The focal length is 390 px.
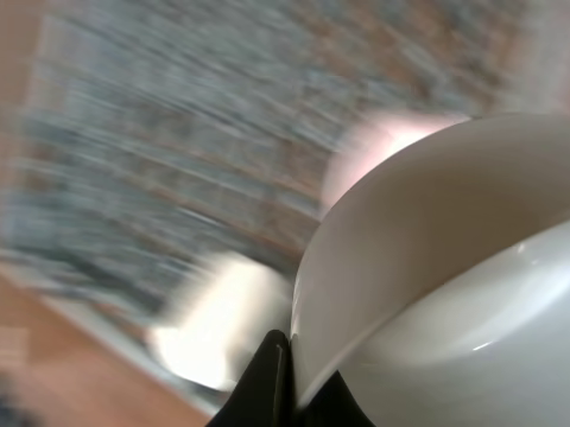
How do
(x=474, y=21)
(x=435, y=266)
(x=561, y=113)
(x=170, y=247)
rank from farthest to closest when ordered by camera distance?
(x=170, y=247), (x=474, y=21), (x=561, y=113), (x=435, y=266)

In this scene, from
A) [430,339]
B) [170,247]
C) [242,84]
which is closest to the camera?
[430,339]

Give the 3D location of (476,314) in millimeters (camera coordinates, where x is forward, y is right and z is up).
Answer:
(131, 66, -35)

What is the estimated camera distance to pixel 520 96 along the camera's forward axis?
274mm

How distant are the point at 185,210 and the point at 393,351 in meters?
0.320

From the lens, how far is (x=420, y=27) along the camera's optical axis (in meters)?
0.309

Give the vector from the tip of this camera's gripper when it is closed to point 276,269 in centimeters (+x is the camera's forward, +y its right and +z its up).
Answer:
(26.6, -0.9, -1.9)

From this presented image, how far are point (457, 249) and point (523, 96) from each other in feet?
0.882

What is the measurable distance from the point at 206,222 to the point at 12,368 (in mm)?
450

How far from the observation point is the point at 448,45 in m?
0.301

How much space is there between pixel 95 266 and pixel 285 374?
44.6cm

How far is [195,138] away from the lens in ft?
1.356

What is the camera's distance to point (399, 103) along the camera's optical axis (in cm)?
31.3

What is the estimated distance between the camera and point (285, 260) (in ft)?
1.176

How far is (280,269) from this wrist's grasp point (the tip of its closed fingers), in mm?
266

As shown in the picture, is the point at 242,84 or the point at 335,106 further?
the point at 242,84

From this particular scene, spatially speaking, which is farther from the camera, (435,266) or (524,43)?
(524,43)

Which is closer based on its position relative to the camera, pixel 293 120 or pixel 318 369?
pixel 318 369

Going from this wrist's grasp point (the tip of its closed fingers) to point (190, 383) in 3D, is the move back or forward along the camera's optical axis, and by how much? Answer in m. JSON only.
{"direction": "forward", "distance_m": 0.204}

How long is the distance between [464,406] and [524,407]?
0.017 meters

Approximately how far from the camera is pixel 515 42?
27.6 cm

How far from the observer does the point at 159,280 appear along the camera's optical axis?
0.432m

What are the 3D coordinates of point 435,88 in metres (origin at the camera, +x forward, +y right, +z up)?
(0.301, 0.119, 0.099)

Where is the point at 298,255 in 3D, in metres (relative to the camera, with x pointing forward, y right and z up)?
(0.353, 0.013, -0.039)

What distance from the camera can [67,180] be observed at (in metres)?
0.491

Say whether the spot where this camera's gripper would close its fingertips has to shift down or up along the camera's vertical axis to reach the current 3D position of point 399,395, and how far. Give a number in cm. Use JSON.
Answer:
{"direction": "down", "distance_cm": 2.8}

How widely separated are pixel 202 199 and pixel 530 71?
30.8 centimetres
